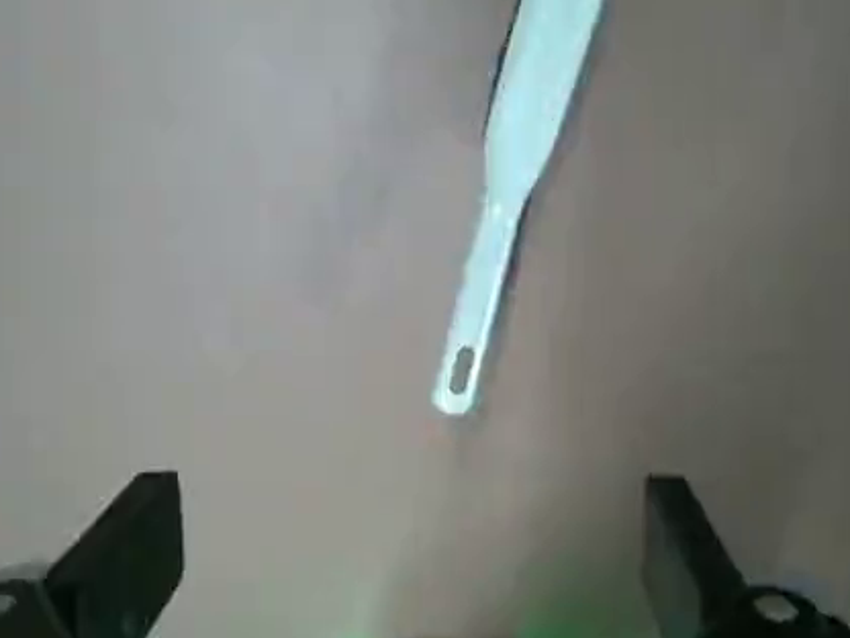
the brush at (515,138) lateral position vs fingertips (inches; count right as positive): 1.3
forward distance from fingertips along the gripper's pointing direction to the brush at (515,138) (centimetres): 28.1
